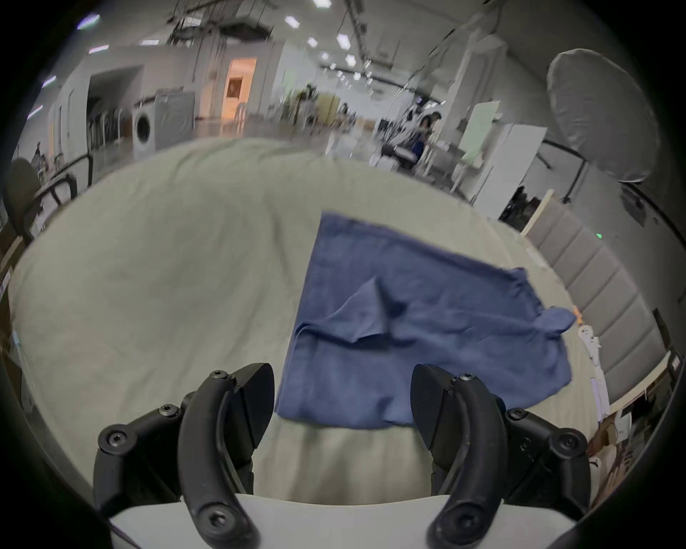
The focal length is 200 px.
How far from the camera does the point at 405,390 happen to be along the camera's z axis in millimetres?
169

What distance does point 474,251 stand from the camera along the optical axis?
0.473m

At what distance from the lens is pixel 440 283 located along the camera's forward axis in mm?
310

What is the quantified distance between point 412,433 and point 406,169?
13.593 feet

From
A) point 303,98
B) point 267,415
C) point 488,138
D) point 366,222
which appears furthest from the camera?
point 303,98

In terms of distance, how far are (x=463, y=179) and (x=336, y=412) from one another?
15.513 ft

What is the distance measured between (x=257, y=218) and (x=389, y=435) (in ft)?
1.122

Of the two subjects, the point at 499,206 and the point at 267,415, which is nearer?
the point at 267,415

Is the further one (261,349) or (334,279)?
(334,279)

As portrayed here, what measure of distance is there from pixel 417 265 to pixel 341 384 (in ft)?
0.781

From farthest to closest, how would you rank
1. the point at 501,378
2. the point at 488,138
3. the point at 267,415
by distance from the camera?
the point at 488,138
the point at 501,378
the point at 267,415

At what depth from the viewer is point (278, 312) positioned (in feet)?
0.664

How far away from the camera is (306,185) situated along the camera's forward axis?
1.494 feet

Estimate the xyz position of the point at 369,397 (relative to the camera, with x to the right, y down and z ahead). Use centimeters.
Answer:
(2.3, 10.8, 15.8)

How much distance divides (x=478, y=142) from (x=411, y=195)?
379.0 centimetres

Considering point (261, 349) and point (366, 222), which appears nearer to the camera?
point (261, 349)

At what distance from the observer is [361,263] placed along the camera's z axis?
0.966ft

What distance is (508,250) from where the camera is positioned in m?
0.608

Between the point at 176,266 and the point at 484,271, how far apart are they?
0.547 meters

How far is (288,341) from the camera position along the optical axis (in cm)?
18.3

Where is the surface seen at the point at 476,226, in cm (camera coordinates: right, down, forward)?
(50.5, -18.8, 65.6)

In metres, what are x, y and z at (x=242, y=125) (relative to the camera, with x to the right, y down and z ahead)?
(-2.555, -3.784, 3.825)

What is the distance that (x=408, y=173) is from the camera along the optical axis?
3.260 metres
